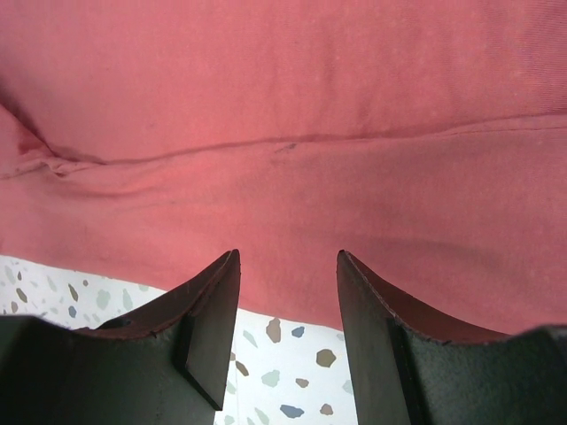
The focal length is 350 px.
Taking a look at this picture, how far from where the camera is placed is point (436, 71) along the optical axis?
0.520 ft

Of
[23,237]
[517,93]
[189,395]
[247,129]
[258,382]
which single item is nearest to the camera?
[189,395]

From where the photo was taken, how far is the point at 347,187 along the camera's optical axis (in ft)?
0.63

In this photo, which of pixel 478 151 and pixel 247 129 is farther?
pixel 247 129

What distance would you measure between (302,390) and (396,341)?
204mm

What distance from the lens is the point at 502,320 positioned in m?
0.17

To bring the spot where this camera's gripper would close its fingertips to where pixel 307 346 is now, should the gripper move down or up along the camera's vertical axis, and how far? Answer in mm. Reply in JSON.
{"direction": "down", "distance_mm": 68}

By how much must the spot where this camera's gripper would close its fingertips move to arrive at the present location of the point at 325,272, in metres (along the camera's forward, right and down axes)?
(0.062, 0.023, 0.015)

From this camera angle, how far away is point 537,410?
3.4 cm

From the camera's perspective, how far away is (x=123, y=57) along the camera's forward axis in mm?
240

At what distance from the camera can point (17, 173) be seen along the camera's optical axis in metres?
0.33

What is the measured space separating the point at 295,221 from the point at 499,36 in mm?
134

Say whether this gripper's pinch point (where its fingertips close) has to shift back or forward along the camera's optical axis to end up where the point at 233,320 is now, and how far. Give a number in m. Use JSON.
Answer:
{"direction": "back", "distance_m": 0.018}

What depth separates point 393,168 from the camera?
17.8 centimetres

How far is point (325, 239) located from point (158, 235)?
0.14 m

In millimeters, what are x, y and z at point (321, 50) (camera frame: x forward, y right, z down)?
(179, 16, -87)

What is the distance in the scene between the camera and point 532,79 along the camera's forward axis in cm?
14.4

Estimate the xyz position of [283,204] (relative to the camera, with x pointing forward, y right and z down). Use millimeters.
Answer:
(213, -5, -8)

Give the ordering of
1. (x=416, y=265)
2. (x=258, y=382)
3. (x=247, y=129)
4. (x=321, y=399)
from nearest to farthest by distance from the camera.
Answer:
(x=416, y=265)
(x=247, y=129)
(x=321, y=399)
(x=258, y=382)

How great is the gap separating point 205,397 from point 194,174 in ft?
0.57

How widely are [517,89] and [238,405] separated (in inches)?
11.11

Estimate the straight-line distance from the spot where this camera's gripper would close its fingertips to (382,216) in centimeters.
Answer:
6.6

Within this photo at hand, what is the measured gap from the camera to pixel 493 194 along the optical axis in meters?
0.16

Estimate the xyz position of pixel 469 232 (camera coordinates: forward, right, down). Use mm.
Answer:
(170, 88, 7)

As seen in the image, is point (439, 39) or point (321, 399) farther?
point (321, 399)

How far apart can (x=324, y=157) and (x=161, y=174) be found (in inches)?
4.99
